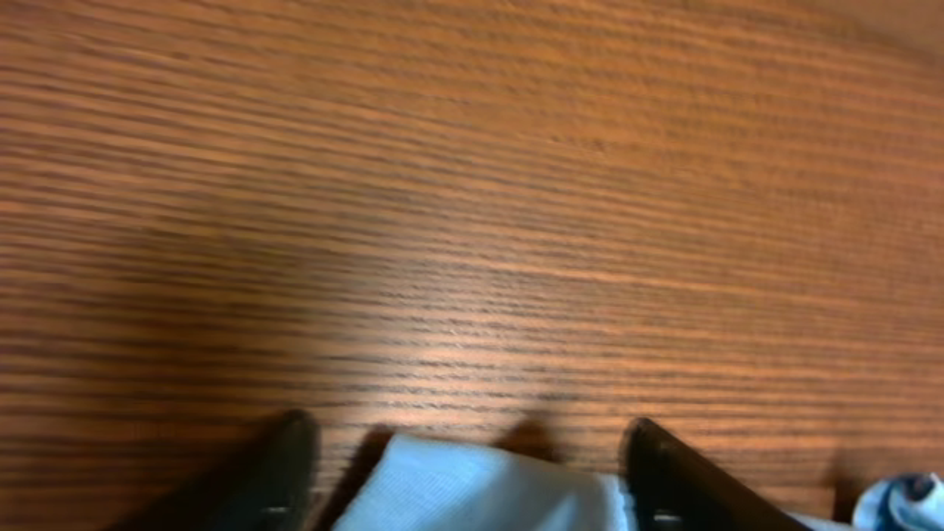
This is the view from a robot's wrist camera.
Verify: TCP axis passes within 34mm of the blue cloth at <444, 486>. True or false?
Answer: true
